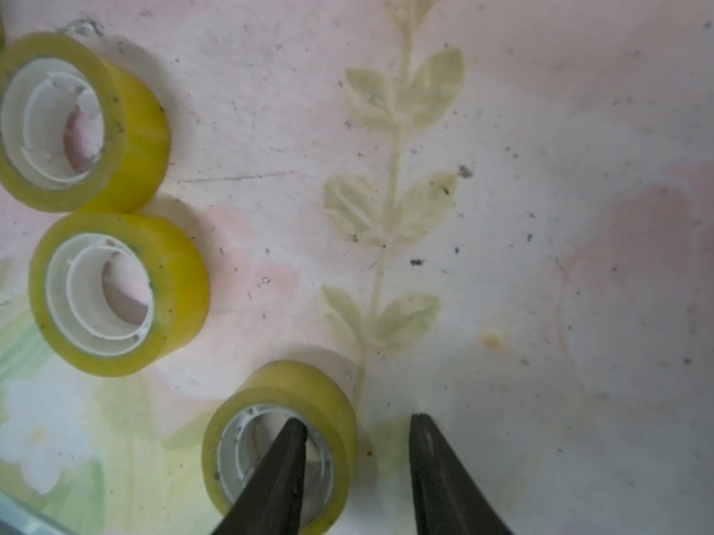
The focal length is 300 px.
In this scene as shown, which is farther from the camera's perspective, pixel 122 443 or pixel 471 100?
pixel 122 443

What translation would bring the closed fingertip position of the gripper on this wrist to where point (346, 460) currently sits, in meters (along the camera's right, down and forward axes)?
(-0.003, 0.003, -0.007)

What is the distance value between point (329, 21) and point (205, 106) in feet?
0.154

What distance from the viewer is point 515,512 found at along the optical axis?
0.099 meters

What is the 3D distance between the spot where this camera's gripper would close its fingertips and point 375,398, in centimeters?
1.2

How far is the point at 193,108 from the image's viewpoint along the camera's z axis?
0.099m

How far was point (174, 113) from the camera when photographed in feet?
0.326

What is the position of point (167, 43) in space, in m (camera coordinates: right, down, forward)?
(-0.063, -0.069, 0.098)

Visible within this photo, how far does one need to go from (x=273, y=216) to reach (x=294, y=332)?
3.7cm

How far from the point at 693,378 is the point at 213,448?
0.473ft

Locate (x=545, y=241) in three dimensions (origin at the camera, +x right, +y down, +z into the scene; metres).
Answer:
(0.056, -0.007, 0.090)

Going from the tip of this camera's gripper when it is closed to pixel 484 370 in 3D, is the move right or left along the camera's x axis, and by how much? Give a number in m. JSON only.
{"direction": "right", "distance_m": 0.040}

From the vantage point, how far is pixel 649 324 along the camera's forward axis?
89 millimetres

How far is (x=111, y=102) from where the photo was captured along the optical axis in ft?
0.272

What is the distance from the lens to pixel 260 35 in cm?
9.4

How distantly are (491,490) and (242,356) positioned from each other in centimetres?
9.2

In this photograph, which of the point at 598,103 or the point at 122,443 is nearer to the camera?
the point at 598,103

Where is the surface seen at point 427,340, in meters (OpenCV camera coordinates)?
(0.023, 0.022, 0.097)

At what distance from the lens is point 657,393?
9.0 centimetres

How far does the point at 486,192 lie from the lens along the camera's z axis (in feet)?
0.297

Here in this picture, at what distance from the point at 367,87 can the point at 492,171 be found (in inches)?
1.77

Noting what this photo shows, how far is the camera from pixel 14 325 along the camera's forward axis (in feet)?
0.379

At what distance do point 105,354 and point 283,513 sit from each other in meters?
0.069

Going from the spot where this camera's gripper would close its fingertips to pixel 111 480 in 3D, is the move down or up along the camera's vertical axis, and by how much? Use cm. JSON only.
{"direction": "down", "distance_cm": 2.8}
